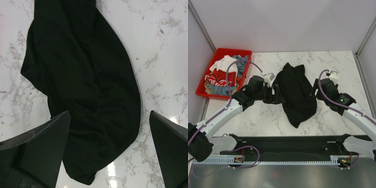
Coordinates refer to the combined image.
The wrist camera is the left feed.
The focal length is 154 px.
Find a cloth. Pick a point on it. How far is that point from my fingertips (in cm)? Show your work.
Where the fingertips would meet: at (109, 115), depth ≈ 14.9 cm
Cloth: at (84, 78), depth ≈ 35.6 cm
Ahead = object depth - fingertip depth = 35.6 - 14.9 = 20.7 cm
Right of the fingertips ≈ -5.9 cm
Down from the fingertips ≈ -5.8 cm
Distance = sqrt(ahead^2 + right^2 + down^2) = sqrt(20.7^2 + (-5.9)^2 + (-5.8)^2) = 22.3 cm
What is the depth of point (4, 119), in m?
0.442
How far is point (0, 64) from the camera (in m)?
0.465
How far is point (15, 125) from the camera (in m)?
0.428
